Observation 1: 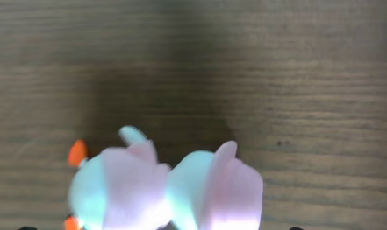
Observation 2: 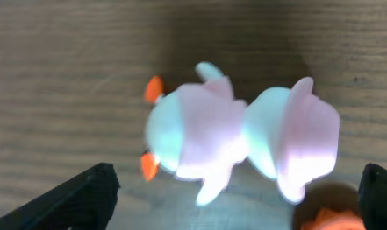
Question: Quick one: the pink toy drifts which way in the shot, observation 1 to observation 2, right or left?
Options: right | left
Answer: right

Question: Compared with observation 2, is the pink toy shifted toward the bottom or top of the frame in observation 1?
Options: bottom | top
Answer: bottom

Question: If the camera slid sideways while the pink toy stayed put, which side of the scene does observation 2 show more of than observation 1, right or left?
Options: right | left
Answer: left

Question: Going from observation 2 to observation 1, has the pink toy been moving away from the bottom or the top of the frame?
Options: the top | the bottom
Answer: the top

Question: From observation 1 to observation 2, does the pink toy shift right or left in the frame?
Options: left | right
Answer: right

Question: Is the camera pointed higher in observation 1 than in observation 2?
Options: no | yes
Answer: yes

